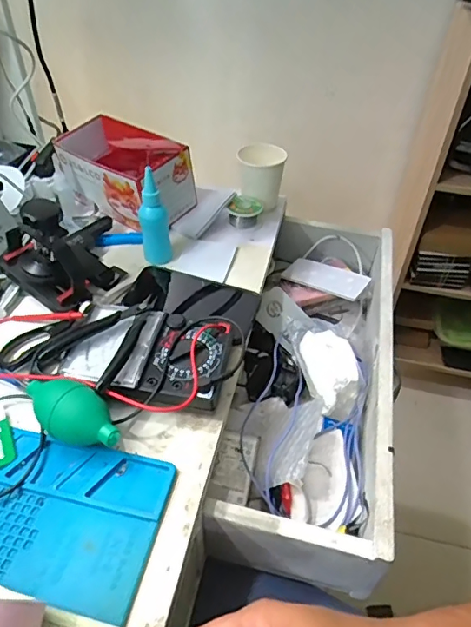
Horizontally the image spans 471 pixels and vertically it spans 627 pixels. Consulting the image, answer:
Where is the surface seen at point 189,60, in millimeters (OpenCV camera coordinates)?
(-137, -759, 1453)

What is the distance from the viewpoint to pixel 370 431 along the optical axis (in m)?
0.494

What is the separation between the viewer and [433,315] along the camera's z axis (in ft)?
4.141

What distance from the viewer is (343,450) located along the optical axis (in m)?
0.518

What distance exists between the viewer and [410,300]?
1.232 metres

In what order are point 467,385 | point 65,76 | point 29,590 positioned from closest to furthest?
point 29,590, point 467,385, point 65,76

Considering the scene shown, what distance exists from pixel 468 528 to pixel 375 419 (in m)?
0.817

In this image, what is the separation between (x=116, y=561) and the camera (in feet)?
1.175

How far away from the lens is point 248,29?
1382mm

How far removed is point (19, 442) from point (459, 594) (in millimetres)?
1026

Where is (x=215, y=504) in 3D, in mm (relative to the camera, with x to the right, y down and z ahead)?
(-18, 165, 418)

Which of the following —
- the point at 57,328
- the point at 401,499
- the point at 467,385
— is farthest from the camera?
the point at 467,385

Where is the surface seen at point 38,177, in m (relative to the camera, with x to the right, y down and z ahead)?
(-0.281, -0.194, 0.691)

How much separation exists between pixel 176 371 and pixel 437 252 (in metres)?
0.865

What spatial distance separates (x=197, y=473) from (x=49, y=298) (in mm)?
266

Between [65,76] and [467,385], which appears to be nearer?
[467,385]

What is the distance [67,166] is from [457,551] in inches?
43.72

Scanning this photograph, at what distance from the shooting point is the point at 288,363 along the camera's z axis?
22.78 inches

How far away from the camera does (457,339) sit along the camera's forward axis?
1.249m

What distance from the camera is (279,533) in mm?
406

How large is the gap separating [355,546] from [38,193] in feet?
1.998

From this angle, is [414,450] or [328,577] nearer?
[328,577]

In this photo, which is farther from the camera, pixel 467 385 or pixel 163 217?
pixel 467 385
